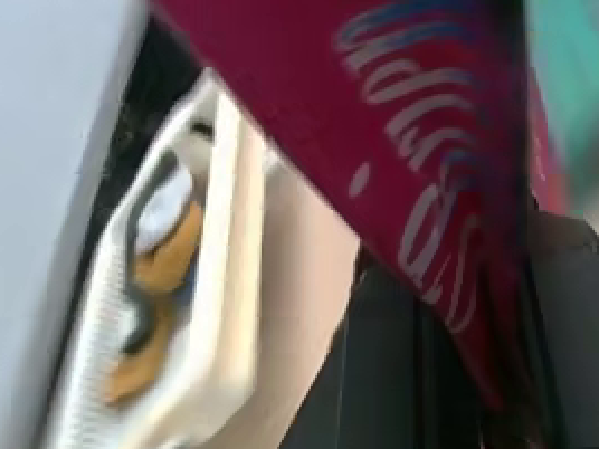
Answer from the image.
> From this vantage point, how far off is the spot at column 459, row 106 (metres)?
Around 0.069 metres
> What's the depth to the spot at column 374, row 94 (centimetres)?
Around 6.8 centimetres
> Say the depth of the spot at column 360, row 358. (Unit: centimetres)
Around 7.3 centimetres
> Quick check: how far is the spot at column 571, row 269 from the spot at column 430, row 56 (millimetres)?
Around 23 millimetres
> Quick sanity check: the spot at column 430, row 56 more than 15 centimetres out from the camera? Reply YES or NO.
NO
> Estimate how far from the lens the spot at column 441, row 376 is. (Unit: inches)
Around 2.8 inches
